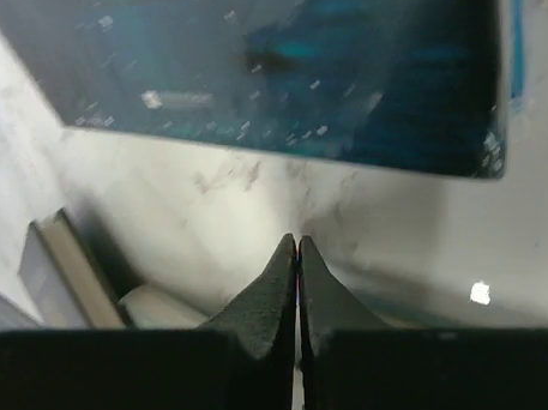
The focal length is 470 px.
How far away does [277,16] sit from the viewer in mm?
87

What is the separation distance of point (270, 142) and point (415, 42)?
1.77 inches

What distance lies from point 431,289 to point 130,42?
103 millimetres

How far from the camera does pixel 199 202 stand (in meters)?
0.183

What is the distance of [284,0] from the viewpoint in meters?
0.083

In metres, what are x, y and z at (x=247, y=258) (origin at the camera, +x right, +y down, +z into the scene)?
(-0.010, 0.020, 0.181)

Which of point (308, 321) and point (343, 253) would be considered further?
point (343, 253)

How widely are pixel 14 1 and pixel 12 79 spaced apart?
4.97 inches

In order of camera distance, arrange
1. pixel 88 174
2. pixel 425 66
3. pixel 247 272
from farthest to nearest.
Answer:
pixel 88 174 → pixel 247 272 → pixel 425 66

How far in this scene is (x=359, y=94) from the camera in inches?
3.45

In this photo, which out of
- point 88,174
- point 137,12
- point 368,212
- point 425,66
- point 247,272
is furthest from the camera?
point 88,174

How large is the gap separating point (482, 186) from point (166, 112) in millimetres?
82

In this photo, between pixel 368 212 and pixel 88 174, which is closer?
pixel 368 212

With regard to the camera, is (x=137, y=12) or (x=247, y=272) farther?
(x=247, y=272)

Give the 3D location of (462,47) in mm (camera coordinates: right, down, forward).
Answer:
(30, -25, 71)

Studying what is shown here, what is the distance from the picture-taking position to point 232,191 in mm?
168

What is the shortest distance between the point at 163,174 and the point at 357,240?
8.9 centimetres

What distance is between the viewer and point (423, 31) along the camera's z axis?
7.3 cm

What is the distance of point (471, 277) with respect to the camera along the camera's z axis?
0.395ft

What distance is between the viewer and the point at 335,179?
0.134 meters

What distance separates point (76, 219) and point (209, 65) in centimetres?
19.6

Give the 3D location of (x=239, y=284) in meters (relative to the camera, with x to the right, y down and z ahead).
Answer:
(-0.014, 0.032, 0.194)

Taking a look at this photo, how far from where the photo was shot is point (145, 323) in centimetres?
22.4
